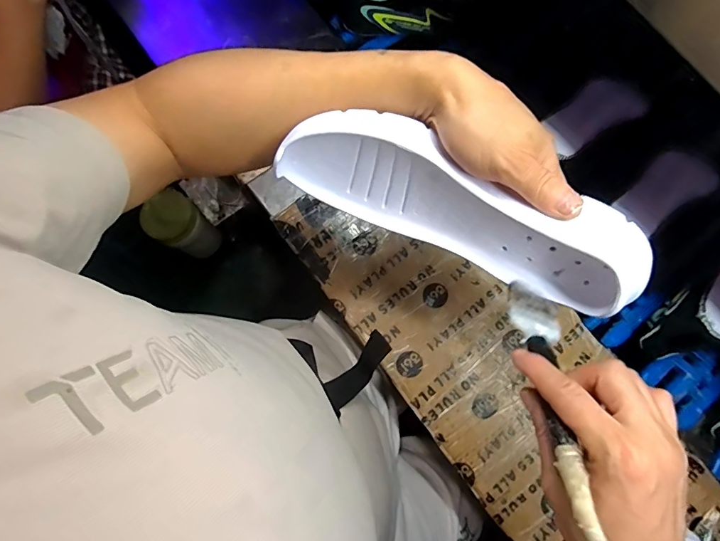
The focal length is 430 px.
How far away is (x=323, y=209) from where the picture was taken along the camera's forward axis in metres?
0.58

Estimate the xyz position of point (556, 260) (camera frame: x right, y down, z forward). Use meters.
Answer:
(0.156, -0.008, 0.337)

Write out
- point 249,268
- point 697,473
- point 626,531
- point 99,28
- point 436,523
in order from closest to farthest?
1. point 626,531
2. point 697,473
3. point 436,523
4. point 99,28
5. point 249,268

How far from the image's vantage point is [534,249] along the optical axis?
34.1 centimetres

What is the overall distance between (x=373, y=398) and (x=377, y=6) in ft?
1.83

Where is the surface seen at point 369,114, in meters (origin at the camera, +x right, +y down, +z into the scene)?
(0.007, -0.109, 0.299)

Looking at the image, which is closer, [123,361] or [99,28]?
[123,361]

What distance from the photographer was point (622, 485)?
0.739 ft

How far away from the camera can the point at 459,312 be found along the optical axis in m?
0.56

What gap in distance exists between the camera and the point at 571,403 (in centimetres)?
25.2

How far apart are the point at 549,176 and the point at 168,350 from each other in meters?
0.25

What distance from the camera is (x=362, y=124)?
0.30m

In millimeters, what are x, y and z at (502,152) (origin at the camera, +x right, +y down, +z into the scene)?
(91, -75, 270)

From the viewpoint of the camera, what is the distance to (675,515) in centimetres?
23.2

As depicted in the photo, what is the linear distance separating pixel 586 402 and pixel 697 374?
0.46 metres

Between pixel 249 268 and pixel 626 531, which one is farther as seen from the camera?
pixel 249 268

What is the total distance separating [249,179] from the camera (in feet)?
1.95

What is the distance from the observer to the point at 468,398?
53.5cm

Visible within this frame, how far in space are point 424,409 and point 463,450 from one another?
0.07 metres

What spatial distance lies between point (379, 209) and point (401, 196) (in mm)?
24

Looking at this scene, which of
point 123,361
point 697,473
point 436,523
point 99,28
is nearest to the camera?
point 123,361

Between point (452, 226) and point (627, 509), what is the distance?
0.22 m

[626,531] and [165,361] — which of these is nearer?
[165,361]
